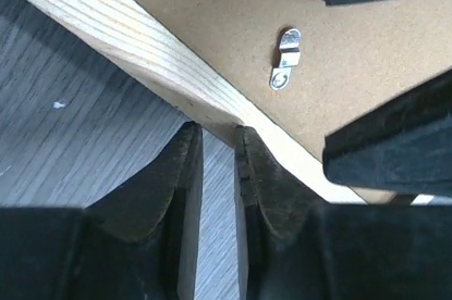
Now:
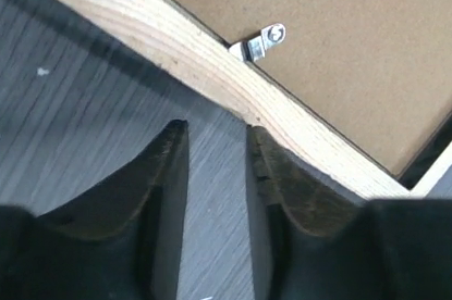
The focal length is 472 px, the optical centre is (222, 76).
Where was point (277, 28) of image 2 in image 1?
[281, 75]
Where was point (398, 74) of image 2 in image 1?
hidden
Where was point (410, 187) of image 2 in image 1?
hidden
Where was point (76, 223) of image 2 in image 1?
on the gripper
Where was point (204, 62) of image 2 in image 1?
[217, 104]
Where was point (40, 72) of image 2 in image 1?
[57, 105]
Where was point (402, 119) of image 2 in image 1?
hidden
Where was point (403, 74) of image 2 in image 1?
hidden
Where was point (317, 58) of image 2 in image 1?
[318, 98]
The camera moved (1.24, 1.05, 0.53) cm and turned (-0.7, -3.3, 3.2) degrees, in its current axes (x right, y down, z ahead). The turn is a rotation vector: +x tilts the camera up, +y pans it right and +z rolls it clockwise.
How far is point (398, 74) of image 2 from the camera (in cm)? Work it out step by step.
Same point in image 1: hidden, so can't triangulate
Estimated depth ≈ 19.4 cm
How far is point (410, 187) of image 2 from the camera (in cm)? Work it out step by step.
Same point in image 1: hidden, so can't triangulate
Estimated depth ≈ 22.1 cm
